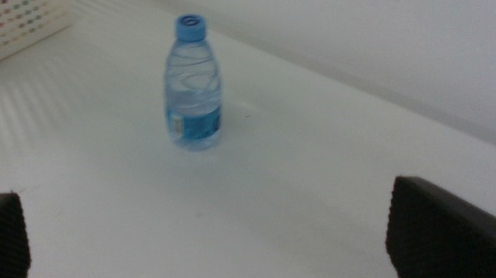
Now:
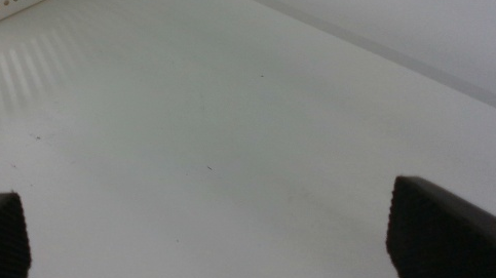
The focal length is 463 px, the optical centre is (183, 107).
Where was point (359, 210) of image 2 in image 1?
[353, 251]
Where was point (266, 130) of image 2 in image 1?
[254, 171]
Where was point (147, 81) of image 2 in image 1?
[131, 125]
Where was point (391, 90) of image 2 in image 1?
[376, 123]
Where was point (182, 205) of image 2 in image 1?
[171, 255]
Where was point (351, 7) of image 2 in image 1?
[331, 42]
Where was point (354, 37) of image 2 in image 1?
[336, 70]
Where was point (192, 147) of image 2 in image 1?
[179, 192]
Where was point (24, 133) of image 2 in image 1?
[6, 187]
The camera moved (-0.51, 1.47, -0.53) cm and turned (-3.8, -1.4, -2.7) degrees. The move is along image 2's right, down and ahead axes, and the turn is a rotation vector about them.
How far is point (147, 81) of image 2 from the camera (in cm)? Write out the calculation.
Same point in image 1: (131, 125)
Lens distortion: small
Without the rotation = (131, 125) rotated by (3.8, 1.4, 2.7) degrees = (142, 92)
Shift in y = 92 - 81 = 11 px
Pixels from centre = 92 - 107 = -15 px
Depth = (focal length * move down - pixels from centre * move ahead) / shift = (463 * 1.47 - (-15) * (-0.53)) / 11 = (680.61 - 7.95) / 11 = 672.66 / 11 = 61.2 cm
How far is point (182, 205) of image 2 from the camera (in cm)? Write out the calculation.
Same point in image 1: (171, 255)
Lens distortion: small
Without the rotation = (171, 255) rotated by (3.8, 1.4, 2.7) degrees = (176, 221)
Shift in y = 221 - 205 = 16 px
Pixels from centre = 221 - 107 = 114 px
Depth = (focal length * move down - pixels from centre * move ahead) / shift = (463 * 1.47 - 114 * (-0.53)) / 16 = (680.61 - (-60.42)) / 16 = 741.03 / 16 = 46.3 cm
